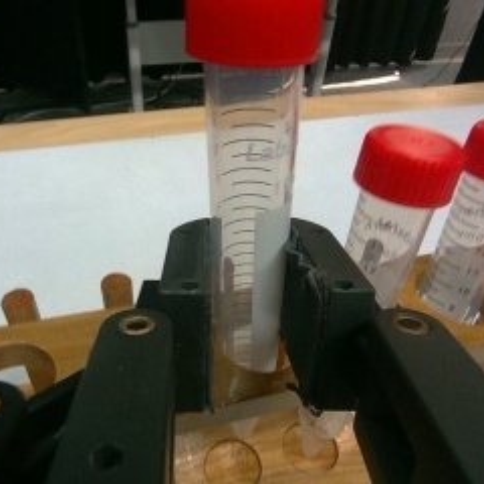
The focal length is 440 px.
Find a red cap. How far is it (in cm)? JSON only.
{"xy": [412, 160], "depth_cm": 8.6}
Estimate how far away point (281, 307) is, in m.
0.088
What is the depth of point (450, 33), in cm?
242.3
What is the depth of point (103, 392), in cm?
5.6
